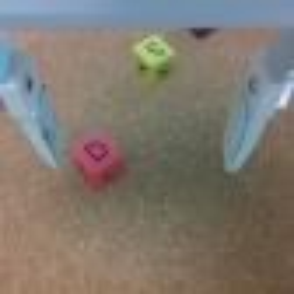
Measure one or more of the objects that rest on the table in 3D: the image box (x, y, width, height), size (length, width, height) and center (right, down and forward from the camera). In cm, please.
red letter cube: [70, 133, 52, 56]; [3.8, 3.6, 3.6]; [-4.6, 1.6, 34.8] cm
yellow letter cube: [133, 35, 42, 53]; [3.7, 3.6, 3.7]; [0.7, -9.5, 41.5] cm

